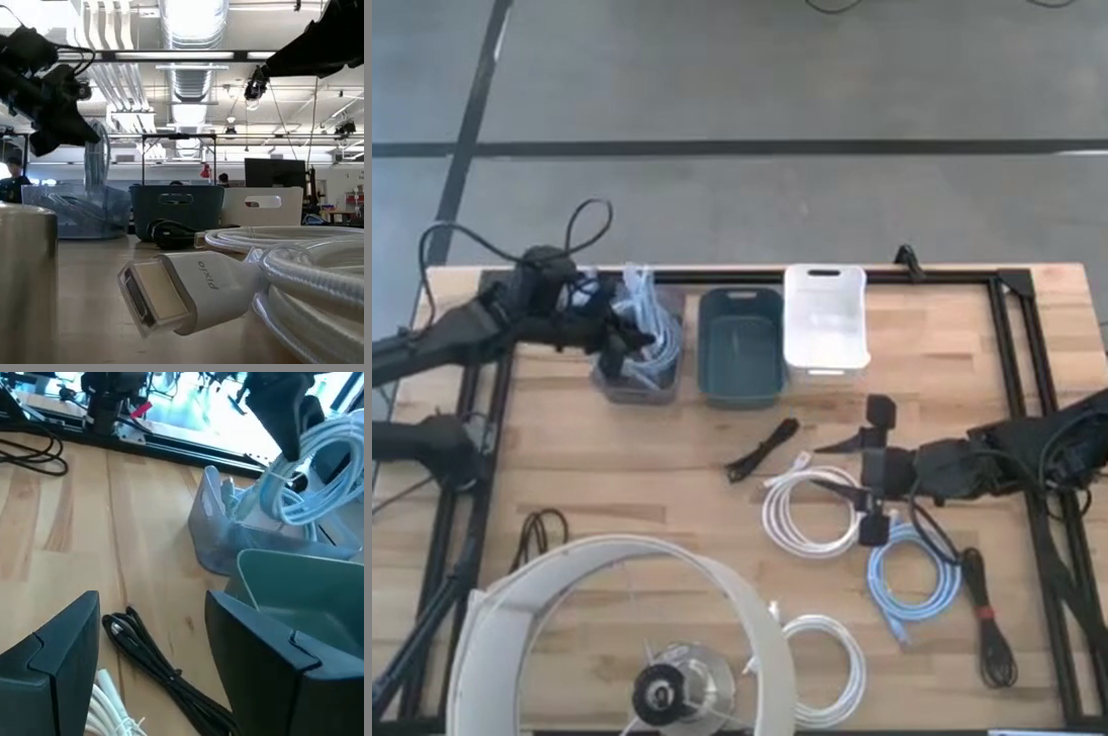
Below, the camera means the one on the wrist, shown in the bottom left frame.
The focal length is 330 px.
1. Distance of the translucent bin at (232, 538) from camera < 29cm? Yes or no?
No
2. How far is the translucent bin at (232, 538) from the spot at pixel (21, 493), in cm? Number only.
27.4
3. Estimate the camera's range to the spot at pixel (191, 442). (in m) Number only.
0.669
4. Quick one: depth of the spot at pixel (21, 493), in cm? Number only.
40.7
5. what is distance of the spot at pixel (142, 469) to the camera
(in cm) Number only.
56.8
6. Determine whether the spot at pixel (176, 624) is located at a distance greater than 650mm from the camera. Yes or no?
No
